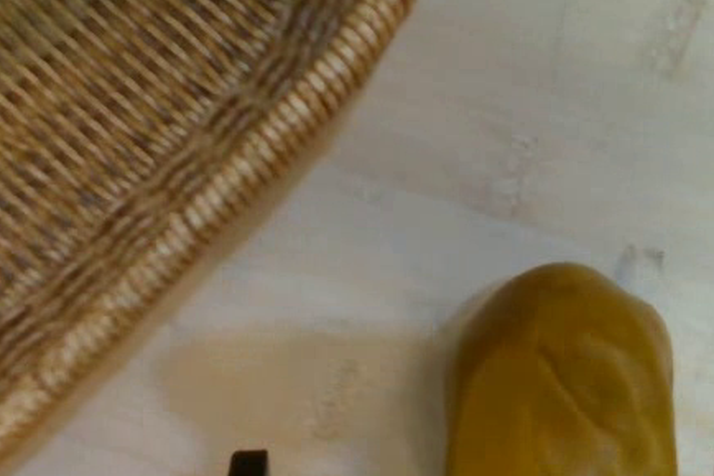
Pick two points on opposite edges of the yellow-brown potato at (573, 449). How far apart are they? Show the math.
Real size ≈ 4.7 cm
Endpoints: (446, 449), (675, 449)
Size in pixels = 675 - 446 = 229 px
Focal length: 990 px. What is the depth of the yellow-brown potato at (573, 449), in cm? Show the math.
Distance from the camera = focal length * real size / size in pixels = 990 * 4.7 / 229 = 20.3 cm
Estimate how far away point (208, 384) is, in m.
0.28
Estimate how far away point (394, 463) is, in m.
0.27
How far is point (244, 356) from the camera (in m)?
0.28
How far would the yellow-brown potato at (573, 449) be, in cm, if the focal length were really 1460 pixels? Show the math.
Distance from the camera = focal length * real size / size in pixels = 1460 * 4.7 / 229 = 30.0 cm
